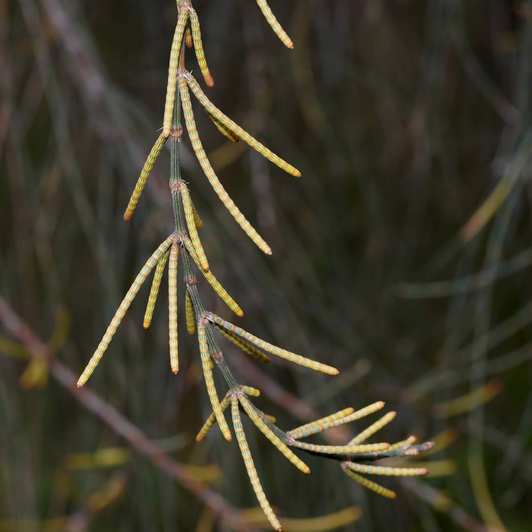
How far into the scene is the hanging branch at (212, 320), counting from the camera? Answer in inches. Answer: approximately 8.1 in
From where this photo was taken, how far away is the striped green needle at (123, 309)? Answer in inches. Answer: approximately 7.7 in
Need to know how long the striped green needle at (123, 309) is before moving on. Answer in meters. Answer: approximately 0.038 m
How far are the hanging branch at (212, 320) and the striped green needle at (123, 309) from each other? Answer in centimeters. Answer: approximately 2.1 cm
